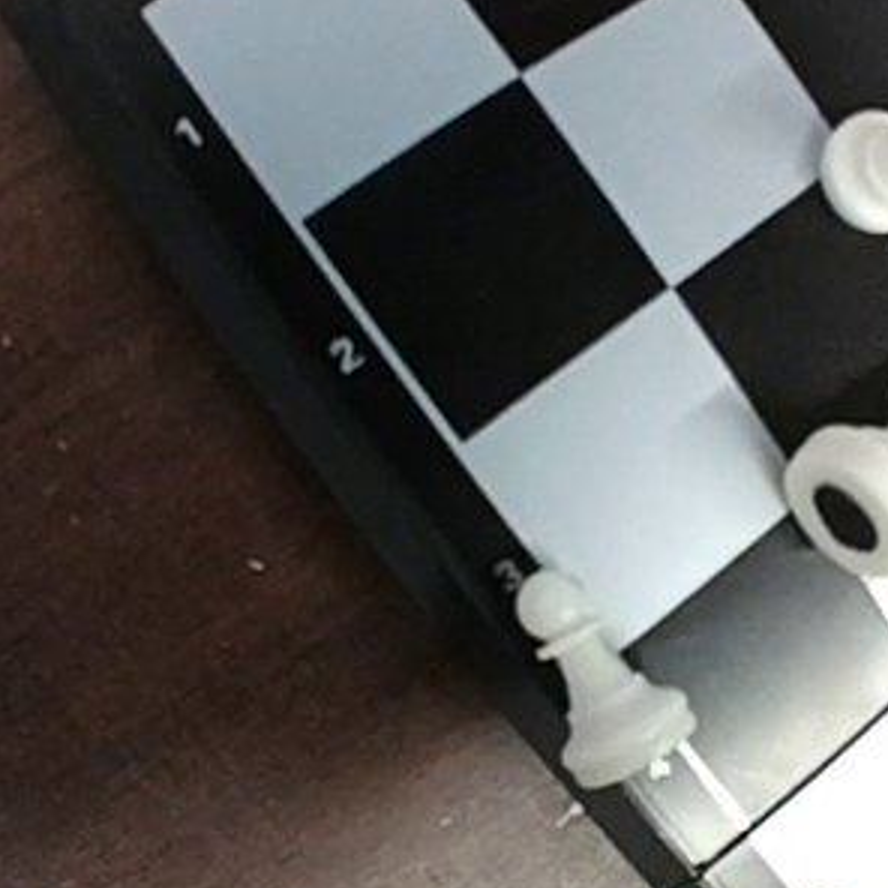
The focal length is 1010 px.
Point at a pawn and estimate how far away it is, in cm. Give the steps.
Location: (604, 697)
Edge pixels: (581, 589), (639, 775)
Apparent size = sqrt((639 - 581)**2 + (775 - 589)**2) = 195 px
Actual size ~ 2.2 cm
Depth = focal length * actual size / apparent size = 1010 * 2.2 / 195 = 11.4 cm
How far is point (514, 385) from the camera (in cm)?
11.7
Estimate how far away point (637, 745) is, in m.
0.107
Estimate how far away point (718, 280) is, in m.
0.123
